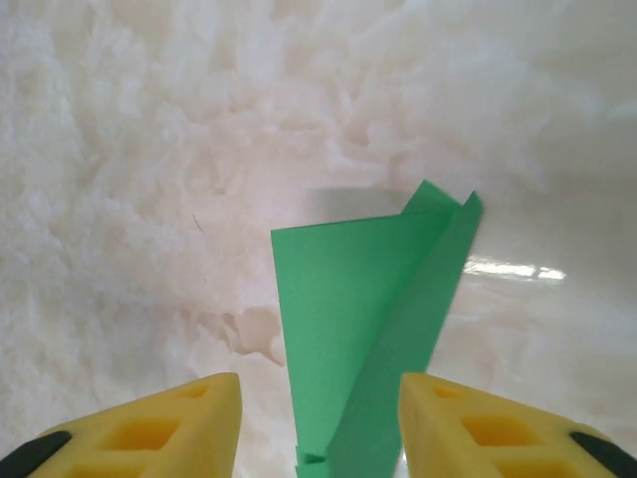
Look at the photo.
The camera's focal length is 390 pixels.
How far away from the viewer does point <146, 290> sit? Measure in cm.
24.9 cm
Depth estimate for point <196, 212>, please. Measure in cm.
22.2 cm
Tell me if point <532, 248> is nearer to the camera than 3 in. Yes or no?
no
